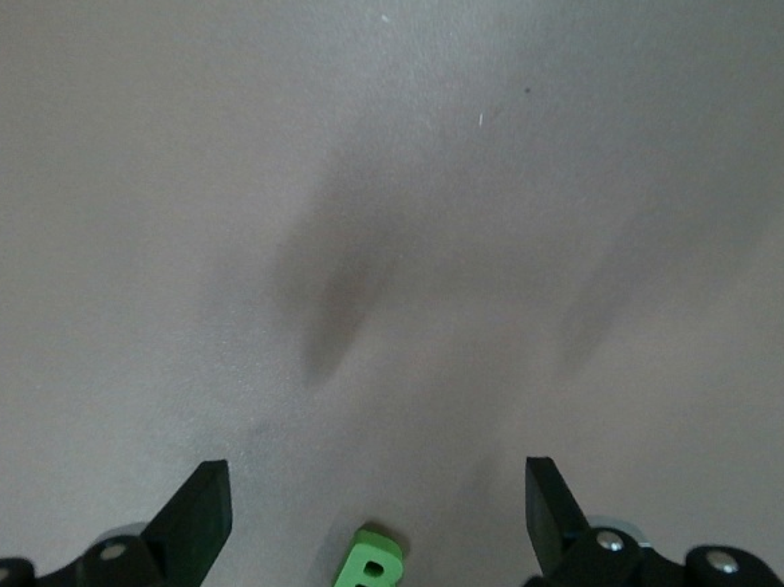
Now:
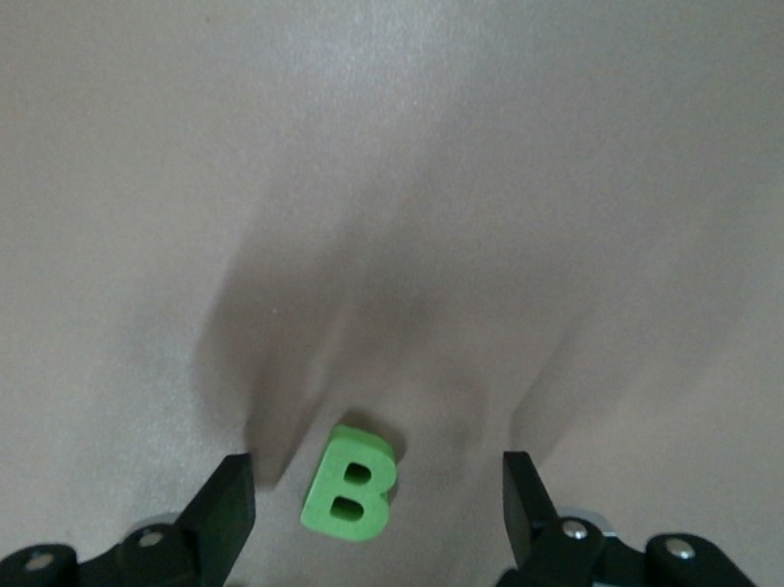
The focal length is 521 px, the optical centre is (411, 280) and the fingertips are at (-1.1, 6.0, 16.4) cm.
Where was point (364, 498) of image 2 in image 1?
out of view
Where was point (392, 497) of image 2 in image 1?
[398, 585]
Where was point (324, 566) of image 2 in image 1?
out of view
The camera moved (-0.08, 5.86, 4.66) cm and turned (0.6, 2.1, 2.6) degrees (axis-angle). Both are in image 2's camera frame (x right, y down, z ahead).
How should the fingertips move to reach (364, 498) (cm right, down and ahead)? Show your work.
Same point in image 1: out of view, so can't triangulate
Depth by eye ≈ 15.5 cm
Right of the camera = (x - centre x) × depth / focal length = (364 - 411) × 15.5 / 521 = -1.4 cm
Down from the camera = (y - centre y) × depth / focal length = (498 - 280) × 15.5 / 521 = 6.5 cm
Offset = (right, down, depth) - fingertips = (-1.4, 6.5, 15.5) - (-1.1, 6.0, 16.4) = (-0.3, 0.5, -0.9) cm
Between the fingers? yes
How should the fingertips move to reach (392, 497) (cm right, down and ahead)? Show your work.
Same point in image 1: (398, 585)
Lens distortion: small
Without the rotation = (398, 585) rotated by (-0.6, -2.1, -2.6) degrees = (393, 593)
Shift in y = 593 - 497 = 96 px
Pixels from centre = 593 - 280 = 313 px
Depth = (focal length × move down - pixels from centre × move ahead) / shift = (521 × 5.86 - 313 × 4.66) / 96 = (3053.06 - 1458.58) / 96 = 1594.48 / 96 = 16.6 cm
Right of the camera = (x - centre x) × depth / focal length = (392 - 411) × 16.6 / 521 = -0.6 cm
Down from the camera = (y - centre y) × depth / focal length = (497 - 280) × 16.6 / 521 = 6.9 cm
Offset = (right, down, depth) - fingertips = (-0.6, 6.9, 16.6) - (-1.1, 6.0, 16.4) = (0.5, 0.9, 0.2) cm
Between the fingers? maybe
